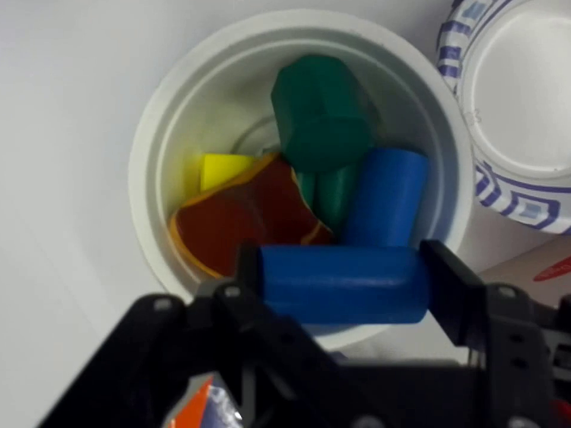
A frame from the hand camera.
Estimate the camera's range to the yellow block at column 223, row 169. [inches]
That's 8.4 in.
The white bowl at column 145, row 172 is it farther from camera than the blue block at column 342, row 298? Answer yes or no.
yes
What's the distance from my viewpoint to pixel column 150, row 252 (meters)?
0.196 m, roughly.
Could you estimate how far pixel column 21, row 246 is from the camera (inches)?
Looks like 9.9 in.
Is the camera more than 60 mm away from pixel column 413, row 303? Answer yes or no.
yes
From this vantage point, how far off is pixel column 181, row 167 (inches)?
About 8.7 in from the camera.
